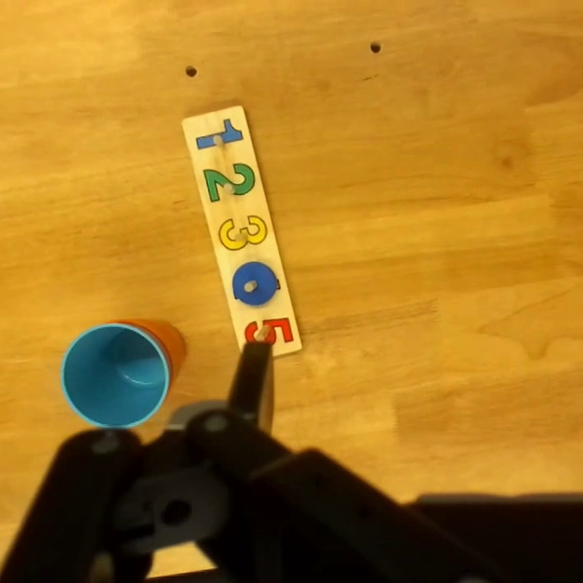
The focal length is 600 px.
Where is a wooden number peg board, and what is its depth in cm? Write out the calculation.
Position in the image: (227, 208)
Endpoints: (212, 112), (270, 339)
Size in the image = √((270 − 212)² + (339 − 112)²) = 234 px
True size ≈ 20.5 cm
Distance = focal length × true size / size in the image = 600 × 20.5 / 234 = 52.6 cm
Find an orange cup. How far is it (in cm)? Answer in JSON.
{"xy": [171, 343], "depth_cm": 48.5}
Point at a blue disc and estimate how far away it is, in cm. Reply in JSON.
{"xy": [256, 285], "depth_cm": 53.4}
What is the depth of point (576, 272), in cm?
53.6
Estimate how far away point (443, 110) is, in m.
0.52
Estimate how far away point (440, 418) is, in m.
0.55
